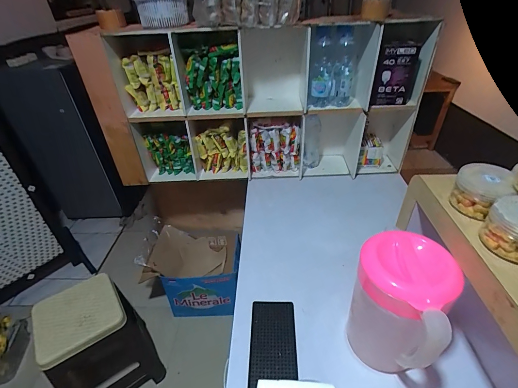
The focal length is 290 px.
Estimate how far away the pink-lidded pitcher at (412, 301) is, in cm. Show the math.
Endpoints: (398, 229), (398, 372)
True size: about 25.8 cm
Size in pixels = 372 - 229 = 143 px
Distance = focal length * true size / size in pixels = 290 * 25.8 / 143 = 52.3 cm
